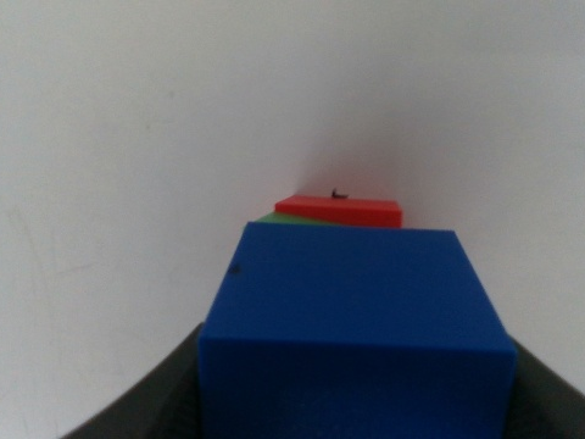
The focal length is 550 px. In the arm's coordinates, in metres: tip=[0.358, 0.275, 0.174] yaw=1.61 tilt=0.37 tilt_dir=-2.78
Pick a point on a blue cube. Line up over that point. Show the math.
Blue cube: pixel (356, 348)
Where the gripper would land: (340, 371)
Offset right in the image ≈ 0.005 m
Offset up in the image ≈ 0.011 m
Image right, in the arm's axes = (cos(yaw), sin(yaw)) = (cos(1.61), sin(1.61)) = (-0.039, 0.999)
Image up, in the arm's axes = (-sin(yaw), cos(yaw)) = (-0.999, -0.039)
Move = offset right * image right + offset up * image up = 0.005 * (-0.039, 0.999) + 0.011 * (-0.999, -0.039) = (-0.011, 0.005) m
Target = tip + move = (0.358, 0.275) + (-0.011, 0.005) = (0.347, 0.280) m
Distance to move = sqrt((-0.011)^2 + 0.005^2) = 0.012 m
Already lined up (within 0.02 m)? 0.012 < 0.02, so yes
